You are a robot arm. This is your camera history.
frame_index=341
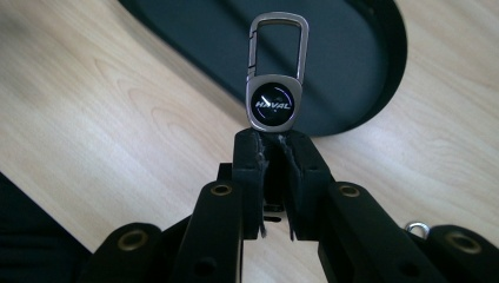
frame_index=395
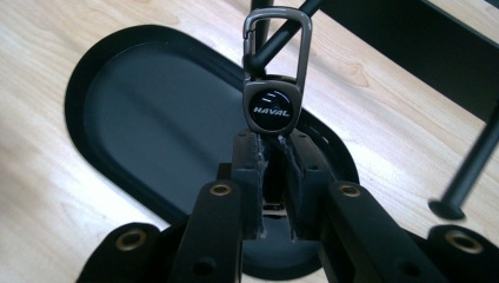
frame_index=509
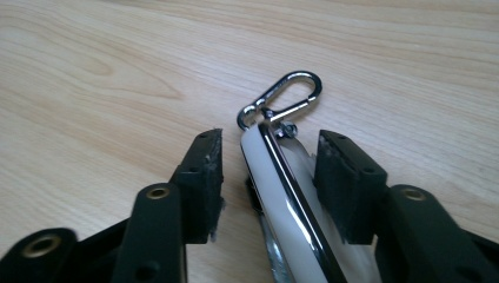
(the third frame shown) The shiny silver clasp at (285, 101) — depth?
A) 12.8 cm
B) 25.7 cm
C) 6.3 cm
A)
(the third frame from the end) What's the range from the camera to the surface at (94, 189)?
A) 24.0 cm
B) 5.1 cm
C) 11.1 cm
A)
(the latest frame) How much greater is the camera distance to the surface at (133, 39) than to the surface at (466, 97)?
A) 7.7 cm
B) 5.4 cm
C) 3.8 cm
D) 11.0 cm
C)
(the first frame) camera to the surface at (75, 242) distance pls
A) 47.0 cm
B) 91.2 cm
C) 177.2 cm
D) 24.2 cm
D)
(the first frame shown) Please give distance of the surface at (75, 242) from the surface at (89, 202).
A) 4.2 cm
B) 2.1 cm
A)
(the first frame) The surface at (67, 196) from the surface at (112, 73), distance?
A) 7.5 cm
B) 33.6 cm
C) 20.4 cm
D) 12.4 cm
D)
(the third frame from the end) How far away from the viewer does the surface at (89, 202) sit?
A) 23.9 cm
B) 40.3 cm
A)
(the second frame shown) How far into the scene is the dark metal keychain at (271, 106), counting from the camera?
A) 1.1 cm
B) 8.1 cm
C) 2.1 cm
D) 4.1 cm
B)
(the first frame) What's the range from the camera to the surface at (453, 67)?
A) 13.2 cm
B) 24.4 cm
B)
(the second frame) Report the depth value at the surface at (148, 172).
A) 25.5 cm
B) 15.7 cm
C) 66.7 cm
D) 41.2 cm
A)
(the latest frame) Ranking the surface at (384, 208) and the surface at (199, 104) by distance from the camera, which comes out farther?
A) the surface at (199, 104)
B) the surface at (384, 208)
A)
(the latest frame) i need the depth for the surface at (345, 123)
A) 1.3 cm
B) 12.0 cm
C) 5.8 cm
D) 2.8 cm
B)
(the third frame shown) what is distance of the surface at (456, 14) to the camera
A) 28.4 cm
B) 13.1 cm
B)
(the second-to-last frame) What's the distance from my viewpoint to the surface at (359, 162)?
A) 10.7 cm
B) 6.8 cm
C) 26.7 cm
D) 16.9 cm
C)
